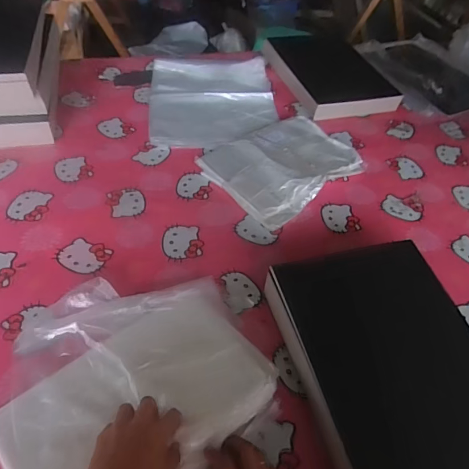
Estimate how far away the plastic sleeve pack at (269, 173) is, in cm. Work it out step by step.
Endpoints: (196, 159), (361, 171)
True size ≈ 36.7 cm
Size in the image = sqrt((361 - 196)^2 + (171 - 159)^2) = 165 px
Focal length ≈ 410 px
Depth = focal length * true size / size in the image = 410 * 36.7 / 165 = 91.2 cm
